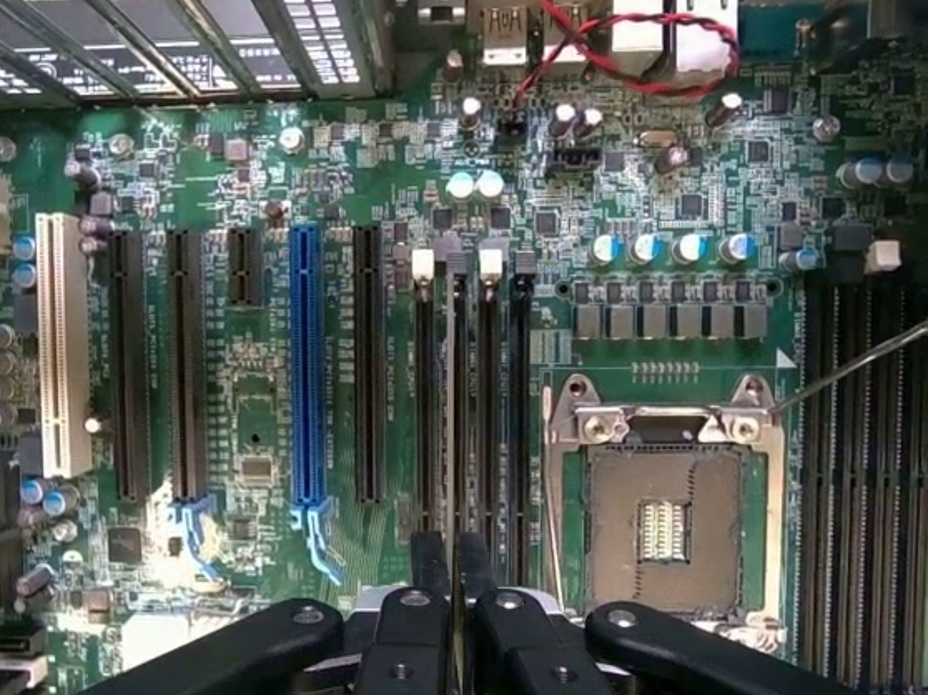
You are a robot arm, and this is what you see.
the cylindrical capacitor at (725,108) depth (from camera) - 196 mm.
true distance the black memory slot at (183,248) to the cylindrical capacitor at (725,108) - 173 mm.
